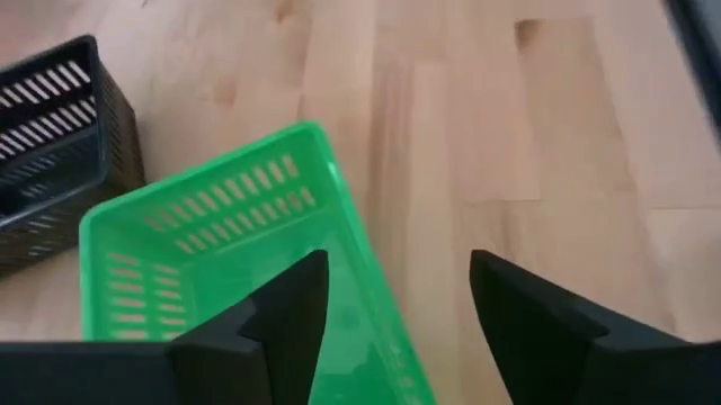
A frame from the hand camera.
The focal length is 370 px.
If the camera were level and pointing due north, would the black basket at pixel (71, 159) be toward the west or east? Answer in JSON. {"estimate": "west"}
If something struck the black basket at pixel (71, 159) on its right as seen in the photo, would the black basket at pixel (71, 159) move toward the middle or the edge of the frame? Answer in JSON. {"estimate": "the edge"}
